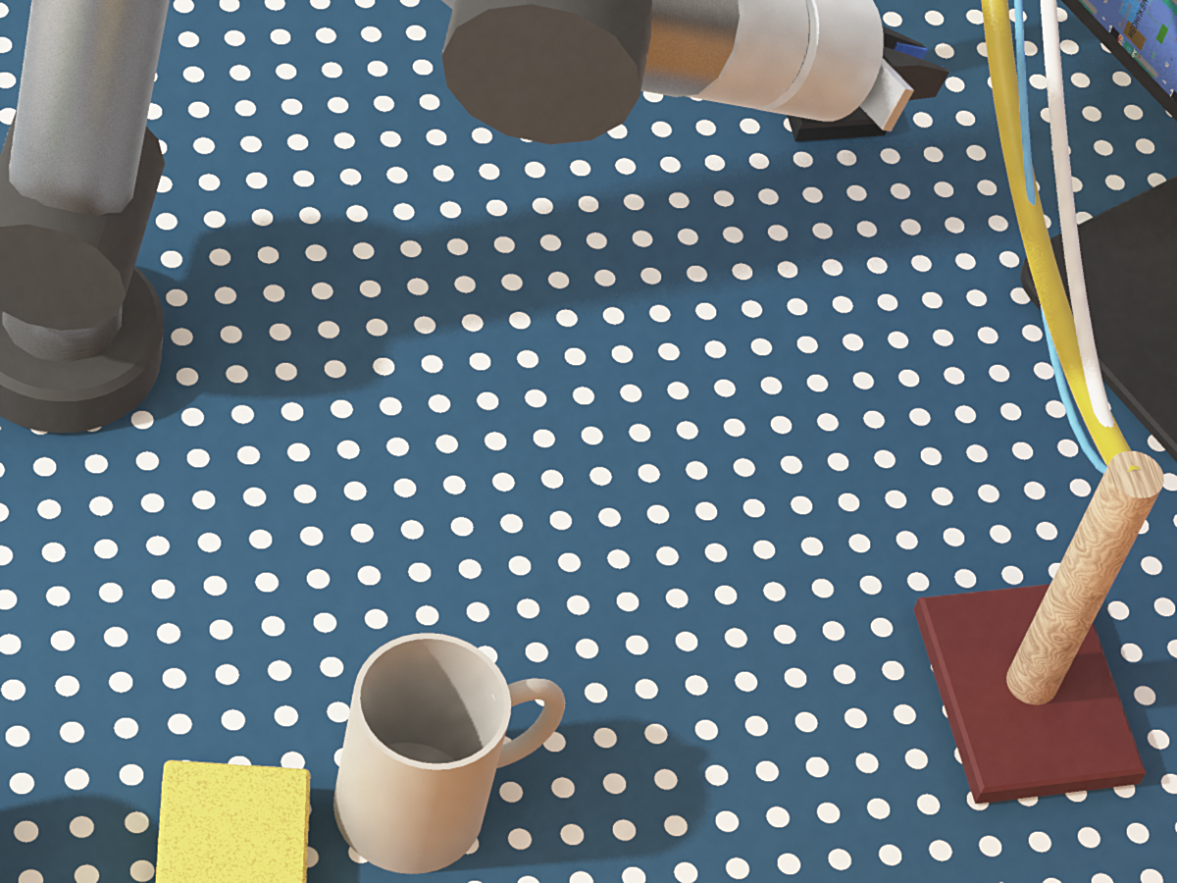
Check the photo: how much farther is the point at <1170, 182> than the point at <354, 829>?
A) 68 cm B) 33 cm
B

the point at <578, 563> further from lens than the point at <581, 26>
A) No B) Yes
B

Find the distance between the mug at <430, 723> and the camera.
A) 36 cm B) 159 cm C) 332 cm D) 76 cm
B

